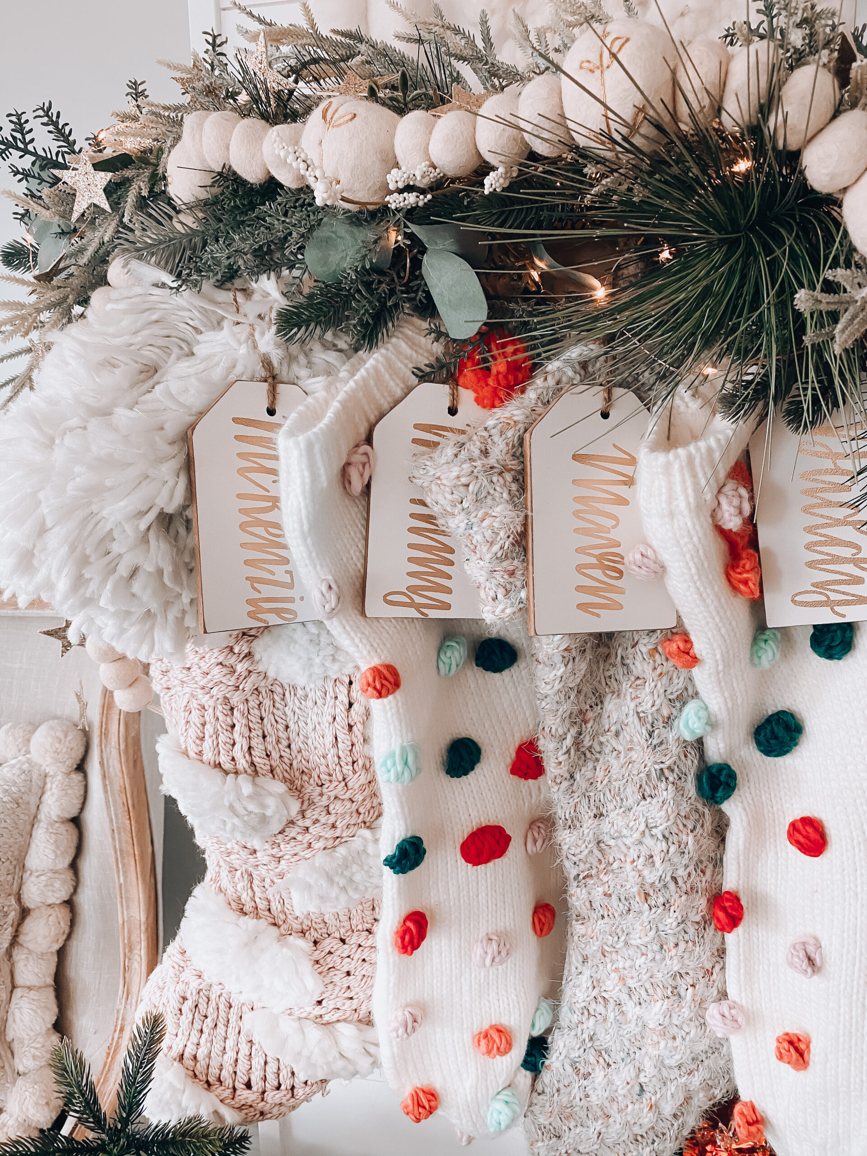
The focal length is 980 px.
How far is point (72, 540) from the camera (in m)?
0.52
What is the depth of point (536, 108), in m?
0.44
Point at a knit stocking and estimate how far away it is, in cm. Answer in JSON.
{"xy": [436, 790], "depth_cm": 61.4}
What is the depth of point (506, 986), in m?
0.64
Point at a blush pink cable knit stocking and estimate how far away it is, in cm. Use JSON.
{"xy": [267, 887], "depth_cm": 67.3}
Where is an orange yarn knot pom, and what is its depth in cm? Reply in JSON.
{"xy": [495, 369], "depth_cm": 52.9}
